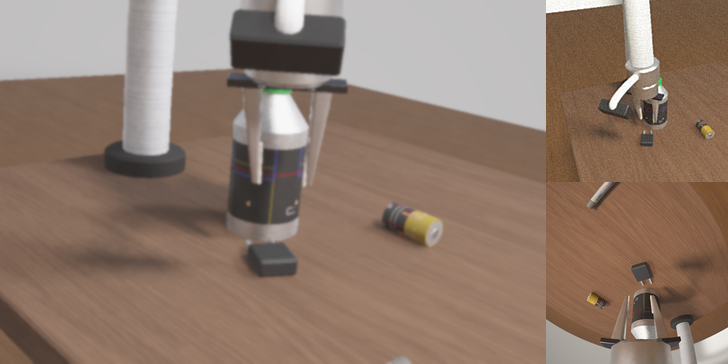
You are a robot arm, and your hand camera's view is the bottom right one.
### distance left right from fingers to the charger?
right: 0.4 cm

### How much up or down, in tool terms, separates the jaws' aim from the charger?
up: 1.2 cm

